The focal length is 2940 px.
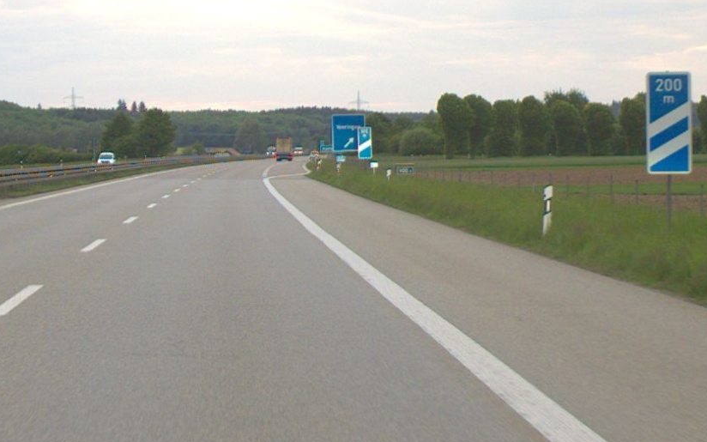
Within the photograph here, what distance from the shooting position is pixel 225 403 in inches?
700

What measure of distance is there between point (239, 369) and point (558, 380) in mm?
2218

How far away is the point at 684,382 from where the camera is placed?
19.8 meters

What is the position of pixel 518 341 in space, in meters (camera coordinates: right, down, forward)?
(1.33, 0.96, 23.72)

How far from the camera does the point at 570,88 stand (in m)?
43.9

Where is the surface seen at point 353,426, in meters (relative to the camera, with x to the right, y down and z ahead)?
(0.00, 1.15, 16.55)

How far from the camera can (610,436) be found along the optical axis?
16.1 metres

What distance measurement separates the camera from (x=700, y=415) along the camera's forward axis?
1740 cm

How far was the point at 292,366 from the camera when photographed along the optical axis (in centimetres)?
2078

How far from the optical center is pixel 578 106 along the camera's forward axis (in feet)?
144

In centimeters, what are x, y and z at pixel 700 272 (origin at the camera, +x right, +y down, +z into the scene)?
(390, 58, 3331)

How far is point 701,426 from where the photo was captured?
16.8 m

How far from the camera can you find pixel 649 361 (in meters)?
21.5
